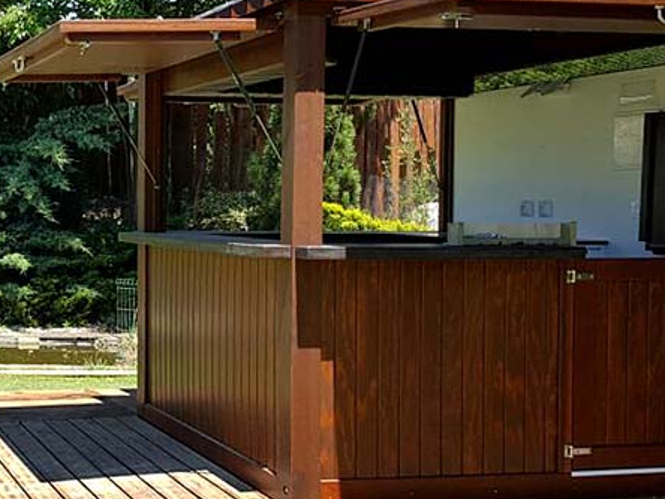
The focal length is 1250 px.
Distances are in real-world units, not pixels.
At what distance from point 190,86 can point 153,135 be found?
1.91 ft

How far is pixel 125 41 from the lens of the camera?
5250mm

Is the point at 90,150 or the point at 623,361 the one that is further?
the point at 90,150

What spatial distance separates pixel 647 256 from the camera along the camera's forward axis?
5.84 metres

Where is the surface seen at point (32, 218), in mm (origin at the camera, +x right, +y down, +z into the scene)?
(-3514, -367, 14495)

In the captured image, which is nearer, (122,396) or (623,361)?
(623,361)

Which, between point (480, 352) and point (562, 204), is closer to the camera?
point (480, 352)

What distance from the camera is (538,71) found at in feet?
22.2

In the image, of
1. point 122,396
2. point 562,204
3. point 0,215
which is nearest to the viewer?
point 562,204

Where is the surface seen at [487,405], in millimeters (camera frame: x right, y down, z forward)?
(665, 669, 5403)

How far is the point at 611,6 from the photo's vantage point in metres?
4.74

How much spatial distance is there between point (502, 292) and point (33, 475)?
7.72 feet

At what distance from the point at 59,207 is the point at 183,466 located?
9.42m

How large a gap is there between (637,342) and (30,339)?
29.6ft

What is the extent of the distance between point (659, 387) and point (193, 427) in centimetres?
243

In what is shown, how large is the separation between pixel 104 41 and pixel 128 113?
991 centimetres

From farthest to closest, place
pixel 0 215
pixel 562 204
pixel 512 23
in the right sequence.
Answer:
1. pixel 0 215
2. pixel 562 204
3. pixel 512 23

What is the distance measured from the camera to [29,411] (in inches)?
305

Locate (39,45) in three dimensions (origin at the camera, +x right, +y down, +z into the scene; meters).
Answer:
(-1.31, -0.91, 5.51)

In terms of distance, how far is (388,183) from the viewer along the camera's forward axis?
14.9 metres

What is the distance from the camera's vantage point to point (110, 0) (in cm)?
1327

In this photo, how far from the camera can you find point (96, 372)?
33.8 ft

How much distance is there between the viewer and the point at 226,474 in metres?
5.94
